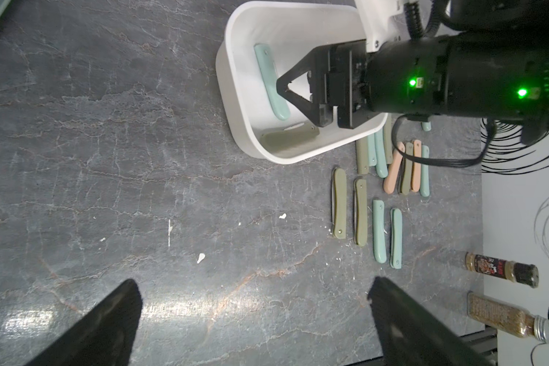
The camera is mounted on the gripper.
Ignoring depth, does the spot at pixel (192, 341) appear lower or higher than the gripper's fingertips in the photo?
lower
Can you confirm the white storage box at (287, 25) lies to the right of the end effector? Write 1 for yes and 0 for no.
1
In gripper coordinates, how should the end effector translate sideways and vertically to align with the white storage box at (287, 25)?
right: 1.7 in, then up: 3.2 in
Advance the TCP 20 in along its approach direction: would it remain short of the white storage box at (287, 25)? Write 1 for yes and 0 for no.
0
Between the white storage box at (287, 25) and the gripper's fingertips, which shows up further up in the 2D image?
the white storage box at (287, 25)
